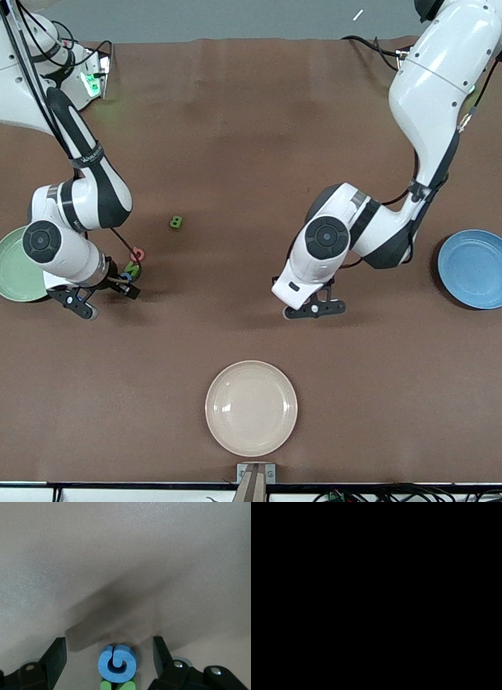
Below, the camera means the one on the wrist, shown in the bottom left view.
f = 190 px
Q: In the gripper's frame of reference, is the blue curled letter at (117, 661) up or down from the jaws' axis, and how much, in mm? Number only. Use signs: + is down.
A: 9
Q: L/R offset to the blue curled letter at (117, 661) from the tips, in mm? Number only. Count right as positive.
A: 7
